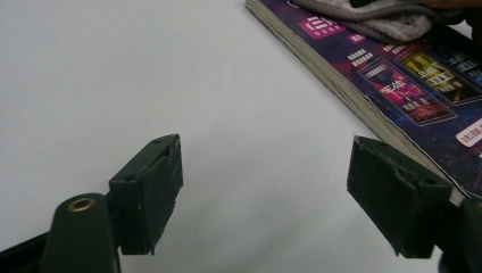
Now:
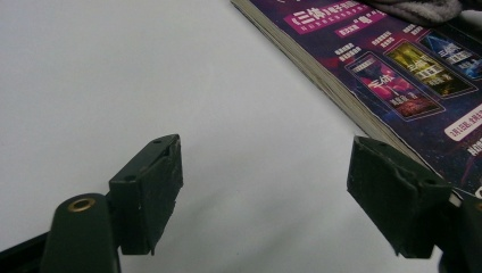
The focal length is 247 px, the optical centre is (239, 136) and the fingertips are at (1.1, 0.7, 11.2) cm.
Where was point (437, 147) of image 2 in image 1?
[449, 152]
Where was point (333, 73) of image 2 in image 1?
[347, 78]
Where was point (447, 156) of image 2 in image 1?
[459, 161]
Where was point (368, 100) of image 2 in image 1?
[382, 105]
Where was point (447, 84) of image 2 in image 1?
[458, 91]
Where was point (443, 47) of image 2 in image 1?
[454, 55]
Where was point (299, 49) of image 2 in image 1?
[313, 53]
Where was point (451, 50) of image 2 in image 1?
[461, 58]
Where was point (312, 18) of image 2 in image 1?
[325, 24]
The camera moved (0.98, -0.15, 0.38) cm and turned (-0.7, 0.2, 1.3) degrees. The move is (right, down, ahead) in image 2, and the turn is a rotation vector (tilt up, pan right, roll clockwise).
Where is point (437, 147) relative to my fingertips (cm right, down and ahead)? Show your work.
Match in image 1: (449, 152)
Lens distortion: small
With the camera's turn undone = (449, 152) rotated by (0.7, -0.2, -1.3) degrees = (448, 144)
Parallax in x = 448 - 437 = 11 px
Pixels from centre = 448 - 239 = 209 px
Depth = (focal length · move right - pixels from centre · move ahead) / parallax = (247 · 0.98 - 209 · 0.38) / 11 = (242.06 - 79.42) / 11 = 162.64 / 11 = 14.8 cm
Right of the camera = (x - centre x) · depth / focal length = (437 - 239) · 14.8 / 247 = 11.9 cm
Down from the camera = (y - centre y) · depth / focal length = (147 - 136) · 14.8 / 247 = 0.7 cm
Offset = (right, down, depth) - fingertips = (11.9, 0.7, 14.8) - (1.1, 0.7, 11.2) = (10.8, 0.0, 3.6) cm
If I closed now, would that point be between the fingertips? no
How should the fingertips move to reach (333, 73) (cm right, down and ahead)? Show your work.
Match in image 1: (347, 78)
Lens distortion: small
With the camera's turn undone = (347, 78) rotated by (0.7, -0.2, -1.3) degrees = (345, 72)
Parallax in x = 345 - 333 = 12 px
Pixels from centre = 345 - 239 = 106 px
Depth = (focal length · move right - pixels from centre · move ahead) / parallax = (247 · 0.98 - 106 · 0.38) / 12 = (242.06 - 40.28) / 12 = 201.78 / 12 = 16.8 cm
Right of the camera = (x - centre x) · depth / focal length = (333 - 239) · 16.8 / 247 = 6.4 cm
Down from the camera = (y - centre y) · depth / focal length = (73 - 136) · 16.8 / 247 = -4.3 cm
Offset = (right, down, depth) - fingertips = (6.4, -4.3, 16.8) - (1.1, 0.7, 11.2) = (5.3, -5.0, 5.6) cm
If I closed now, would that point be between the fingertips? no
